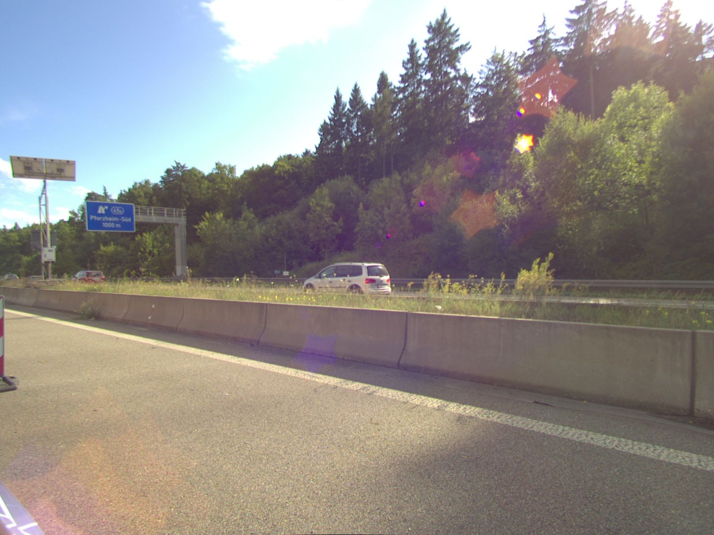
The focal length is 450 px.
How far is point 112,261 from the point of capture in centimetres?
7400

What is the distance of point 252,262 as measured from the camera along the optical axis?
45506 mm

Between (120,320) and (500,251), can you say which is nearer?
(120,320)

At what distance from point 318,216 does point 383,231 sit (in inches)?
521

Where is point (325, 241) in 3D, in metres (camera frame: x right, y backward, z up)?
(-2.93, -41.04, 2.31)

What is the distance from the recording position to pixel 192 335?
1067 cm

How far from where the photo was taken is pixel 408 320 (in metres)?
6.81

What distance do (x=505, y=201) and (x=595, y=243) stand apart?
5226 millimetres

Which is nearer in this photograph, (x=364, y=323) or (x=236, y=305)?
(x=364, y=323)

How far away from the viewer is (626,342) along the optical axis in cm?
493

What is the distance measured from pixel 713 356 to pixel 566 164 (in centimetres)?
2305

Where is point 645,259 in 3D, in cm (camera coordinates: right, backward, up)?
(1545, -2426, 44)

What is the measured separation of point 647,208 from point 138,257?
62446mm

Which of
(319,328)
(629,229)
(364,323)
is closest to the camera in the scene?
(364,323)

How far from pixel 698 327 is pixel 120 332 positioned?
11.7m

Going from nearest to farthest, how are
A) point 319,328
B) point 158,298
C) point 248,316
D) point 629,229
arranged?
point 319,328
point 248,316
point 158,298
point 629,229

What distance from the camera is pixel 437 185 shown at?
3371cm

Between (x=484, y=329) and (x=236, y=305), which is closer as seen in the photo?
(x=484, y=329)

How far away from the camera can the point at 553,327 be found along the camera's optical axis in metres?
5.44

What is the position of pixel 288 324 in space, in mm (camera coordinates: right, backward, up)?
(-1327, -8627, -1084)

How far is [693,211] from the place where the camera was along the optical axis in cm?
2105

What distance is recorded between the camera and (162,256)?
61.1 meters

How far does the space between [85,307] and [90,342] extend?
20.0 ft
